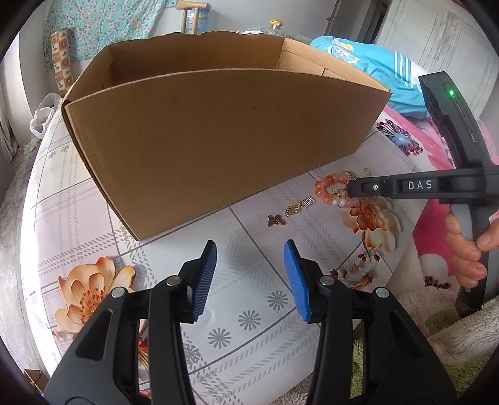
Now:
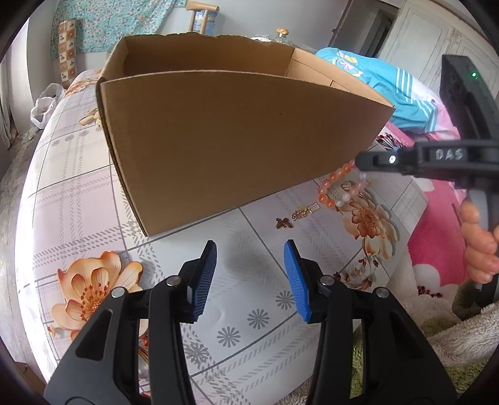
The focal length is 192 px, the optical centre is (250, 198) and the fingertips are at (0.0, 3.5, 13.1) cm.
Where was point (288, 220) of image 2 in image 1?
[280, 217]
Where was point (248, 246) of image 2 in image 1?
[238, 246]
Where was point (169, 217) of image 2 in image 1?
[157, 222]
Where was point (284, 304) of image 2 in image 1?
[276, 304]
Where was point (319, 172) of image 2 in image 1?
[314, 164]
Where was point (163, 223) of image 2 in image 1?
[152, 227]
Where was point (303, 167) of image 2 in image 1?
[293, 161]
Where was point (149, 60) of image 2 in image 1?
[136, 65]
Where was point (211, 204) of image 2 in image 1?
[197, 205]
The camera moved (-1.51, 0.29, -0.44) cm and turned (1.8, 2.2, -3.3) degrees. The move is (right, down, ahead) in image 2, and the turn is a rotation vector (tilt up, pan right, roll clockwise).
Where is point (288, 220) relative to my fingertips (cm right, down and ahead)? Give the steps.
In image 1: (280, 217)
Lens distortion: small
Corrected for the turn = (280, 217) rotated by (-1.8, -2.2, 3.3) degrees = (271, 224)
Parallax in x = 271 - 288 = -17 px
Pixels from centre = 271 - 250 = 21 px
Depth = (focal length * move right - pixels from centre * move ahead) / parallax = (192 * (-1.51) - 21 * (-0.44)) / (-17) = (-289.92 - (-9.24)) / (-17) = -280.68 / (-17) = 16.5 cm
Right of the camera = (x - centre x) * depth / focal length = (288 - 250) * 16.5 / 192 = 3.3 cm
Down from the camera = (y - centre y) * depth / focal length = (220 - 198) * 16.5 / 192 = 1.9 cm
Offset = (right, down, depth) - fingertips = (3.3, 1.9, 16.5) - (0.0, 3.5, 13.1) = (3.3, -1.6, 3.4) cm
Between the fingers? no
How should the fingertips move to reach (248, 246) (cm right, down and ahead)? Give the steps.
In image 1: (238, 246)
Lens distortion: small
Corrected for the turn = (238, 246) rotated by (-1.8, -2.2, 3.3) degrees = (227, 252)
Parallax in x = 227 - 248 = -21 px
Pixels from centre = 227 - 250 = -23 px
Depth = (focal length * move right - pixels from centre * move ahead) / parallax = (192 * (-1.51) - (-23) * (-0.44)) / (-21) = (-289.92 - 10.12) / (-21) = -300.04 / (-21) = 14.3 cm
Right of the camera = (x - centre x) * depth / focal length = (248 - 250) * 14.3 / 192 = -0.1 cm
Down from the camera = (y - centre y) * depth / focal length = (246 - 198) * 14.3 / 192 = 3.6 cm
Offset = (right, down, depth) - fingertips = (-0.1, 3.6, 14.3) - (0.0, 3.5, 13.1) = (-0.1, 0.1, 1.2) cm
Between the fingers? maybe
